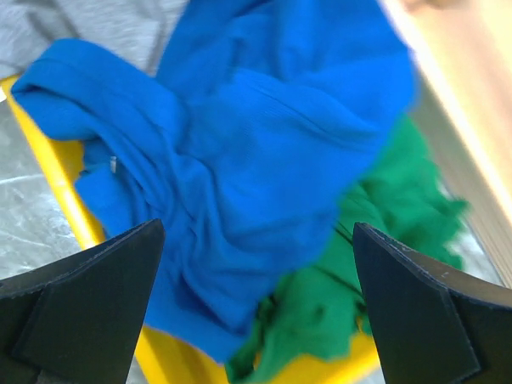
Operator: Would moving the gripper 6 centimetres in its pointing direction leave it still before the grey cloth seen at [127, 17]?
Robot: Yes.
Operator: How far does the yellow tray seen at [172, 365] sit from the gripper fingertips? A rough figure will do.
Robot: It's 17 centimetres.
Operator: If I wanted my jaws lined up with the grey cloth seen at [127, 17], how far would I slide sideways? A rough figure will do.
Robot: Approximately 10 centimetres to the left.
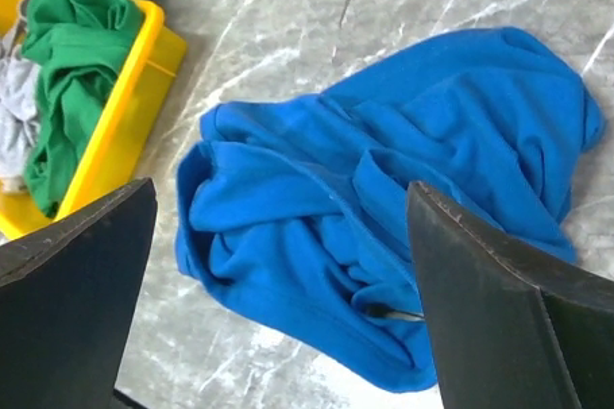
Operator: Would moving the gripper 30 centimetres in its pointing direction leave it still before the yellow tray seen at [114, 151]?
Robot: No.
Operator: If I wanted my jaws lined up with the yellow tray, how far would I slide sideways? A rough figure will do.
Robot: Approximately 16 centimetres to the left.
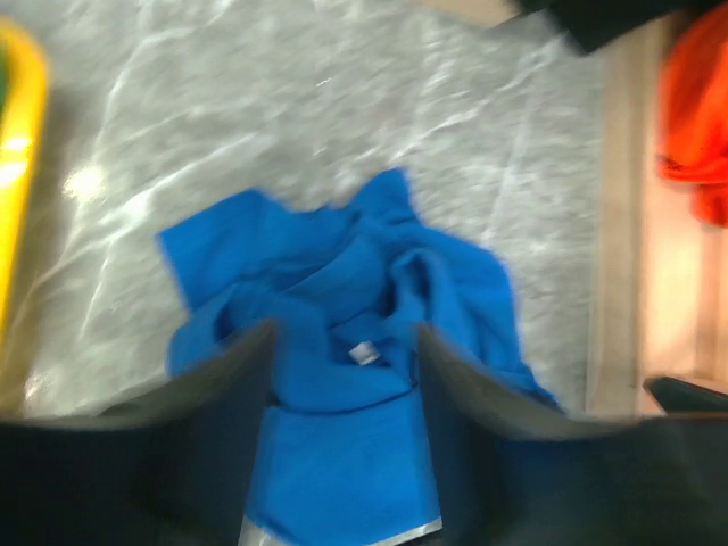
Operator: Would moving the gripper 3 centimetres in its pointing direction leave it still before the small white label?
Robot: Yes.
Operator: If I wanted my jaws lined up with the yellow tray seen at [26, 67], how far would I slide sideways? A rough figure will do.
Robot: Approximately 13 centimetres to the left.
